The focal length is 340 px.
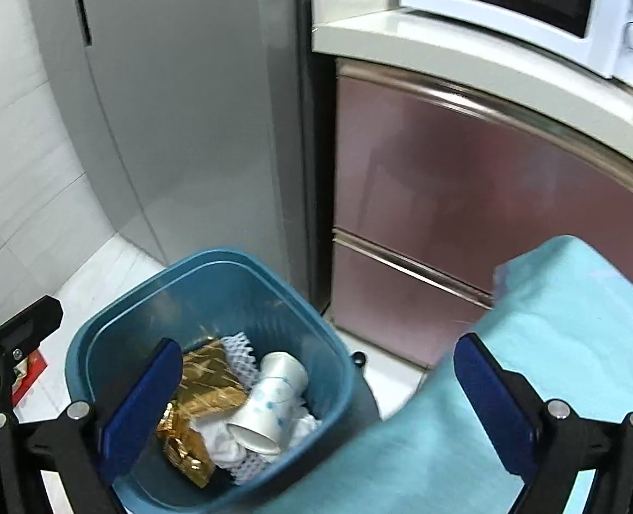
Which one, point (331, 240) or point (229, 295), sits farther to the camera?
point (331, 240)

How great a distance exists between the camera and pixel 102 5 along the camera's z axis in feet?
1.249

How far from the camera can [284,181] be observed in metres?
0.522

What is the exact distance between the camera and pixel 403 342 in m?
0.788

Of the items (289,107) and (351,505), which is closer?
(351,505)

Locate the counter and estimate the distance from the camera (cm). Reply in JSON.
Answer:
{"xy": [504, 73], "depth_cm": 28.7}

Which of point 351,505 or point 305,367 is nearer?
point 351,505

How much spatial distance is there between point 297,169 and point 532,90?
1.238 ft

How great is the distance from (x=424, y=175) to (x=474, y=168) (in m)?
0.077

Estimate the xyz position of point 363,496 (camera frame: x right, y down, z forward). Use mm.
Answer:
(22, 112, 125)

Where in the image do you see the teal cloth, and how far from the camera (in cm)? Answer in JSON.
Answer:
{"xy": [432, 461], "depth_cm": 13.5}

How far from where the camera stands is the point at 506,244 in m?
0.446

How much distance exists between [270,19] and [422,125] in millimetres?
237

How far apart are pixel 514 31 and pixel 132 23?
0.610 m

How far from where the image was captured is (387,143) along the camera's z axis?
1.476 feet

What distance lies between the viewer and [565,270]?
0.203 metres

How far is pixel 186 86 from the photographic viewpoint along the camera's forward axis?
0.443 meters

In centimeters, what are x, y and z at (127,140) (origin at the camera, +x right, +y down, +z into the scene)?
(-43.3, -26.3, 64.2)

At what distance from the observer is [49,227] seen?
3.132 feet
